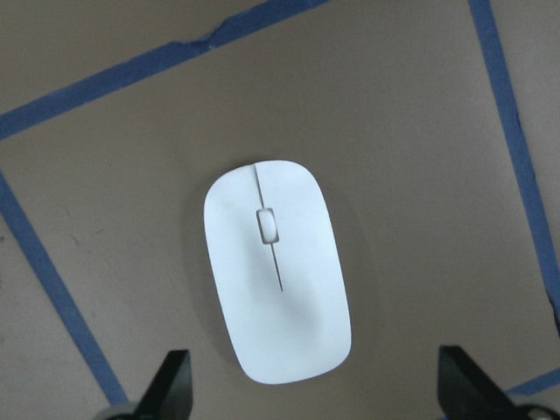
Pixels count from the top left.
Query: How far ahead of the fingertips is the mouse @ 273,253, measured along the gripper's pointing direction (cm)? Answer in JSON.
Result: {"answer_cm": 2.5}
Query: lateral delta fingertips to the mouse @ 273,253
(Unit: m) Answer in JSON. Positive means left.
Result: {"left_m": 0.016}
